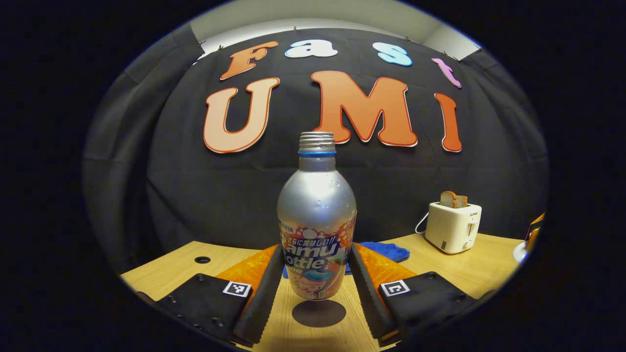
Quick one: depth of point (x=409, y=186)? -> 46.3 cm
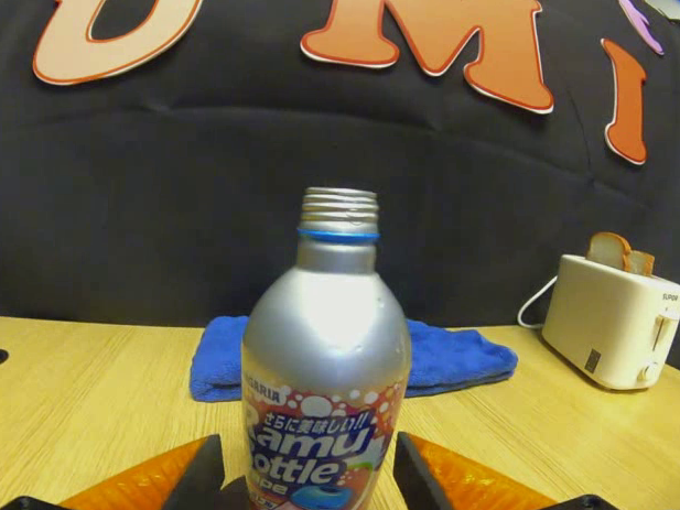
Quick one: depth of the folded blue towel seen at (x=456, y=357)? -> 34.2 cm
